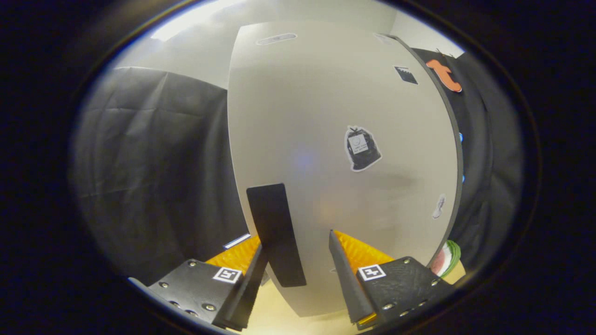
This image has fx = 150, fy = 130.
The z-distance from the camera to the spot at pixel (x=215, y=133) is 68.1 centimetres.
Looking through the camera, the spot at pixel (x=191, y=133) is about 56.3 centimetres away.
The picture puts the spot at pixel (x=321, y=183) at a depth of 14.9 centimetres.
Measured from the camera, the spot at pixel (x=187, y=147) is 55.2 centimetres away.
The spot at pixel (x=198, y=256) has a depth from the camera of 52.1 centimetres.
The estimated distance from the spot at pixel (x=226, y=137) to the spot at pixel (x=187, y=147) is 23.8 centimetres.
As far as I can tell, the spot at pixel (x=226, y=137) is 73.6 centimetres from the camera.
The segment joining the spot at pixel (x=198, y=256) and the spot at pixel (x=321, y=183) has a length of 80.9 centimetres.
